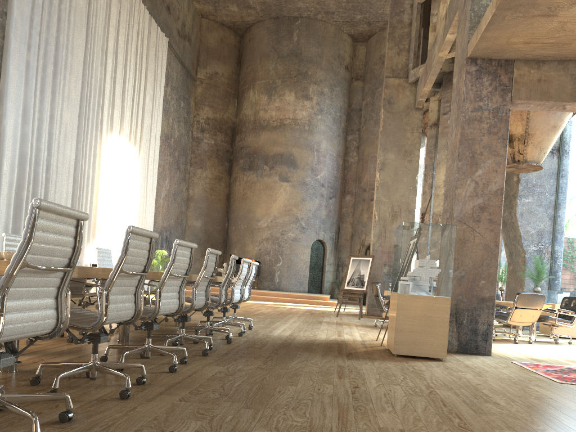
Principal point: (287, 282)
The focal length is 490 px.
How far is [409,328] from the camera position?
5.61m

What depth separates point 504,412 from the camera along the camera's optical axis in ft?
10.9

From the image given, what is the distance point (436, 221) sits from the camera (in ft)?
41.0

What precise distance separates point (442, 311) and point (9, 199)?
27.2 ft

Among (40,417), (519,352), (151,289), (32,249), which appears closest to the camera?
(32,249)

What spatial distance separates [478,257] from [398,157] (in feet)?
25.0

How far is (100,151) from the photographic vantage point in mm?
12793

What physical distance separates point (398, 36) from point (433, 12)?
1155mm

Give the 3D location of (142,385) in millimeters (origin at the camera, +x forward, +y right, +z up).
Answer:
(3307, -973, -684)

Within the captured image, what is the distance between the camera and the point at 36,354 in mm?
4128

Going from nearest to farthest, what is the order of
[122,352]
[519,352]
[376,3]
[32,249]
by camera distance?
[32,249] < [122,352] < [519,352] < [376,3]

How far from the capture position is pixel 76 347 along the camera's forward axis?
4589 mm

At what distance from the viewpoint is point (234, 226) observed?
21318 millimetres

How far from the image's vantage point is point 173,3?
1755 cm

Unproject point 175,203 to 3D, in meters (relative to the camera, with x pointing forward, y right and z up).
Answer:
(19.33, -4.41, 3.09)

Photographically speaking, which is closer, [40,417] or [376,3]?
[40,417]

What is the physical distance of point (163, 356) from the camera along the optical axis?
14.7 ft

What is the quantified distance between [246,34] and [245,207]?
7.67m

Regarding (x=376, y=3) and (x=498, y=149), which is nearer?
(x=498, y=149)

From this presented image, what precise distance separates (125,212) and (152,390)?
40.5 feet

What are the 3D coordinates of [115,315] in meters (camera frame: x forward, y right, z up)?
(3.02, -1.06, -0.20)

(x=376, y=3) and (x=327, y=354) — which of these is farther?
(x=376, y=3)

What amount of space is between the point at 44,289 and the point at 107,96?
40.7 feet
